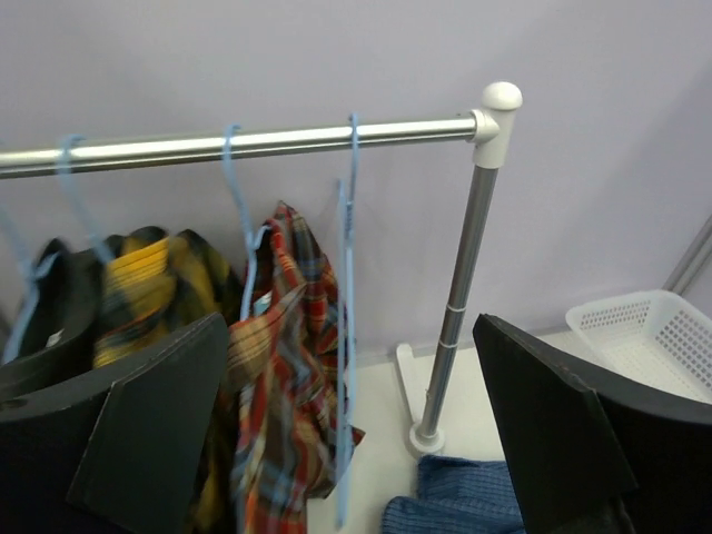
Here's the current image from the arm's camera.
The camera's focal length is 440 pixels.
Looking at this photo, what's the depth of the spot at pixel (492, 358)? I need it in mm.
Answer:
138 mm.
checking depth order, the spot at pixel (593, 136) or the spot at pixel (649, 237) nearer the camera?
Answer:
The spot at pixel (593, 136).
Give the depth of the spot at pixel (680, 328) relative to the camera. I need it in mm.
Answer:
822 mm.
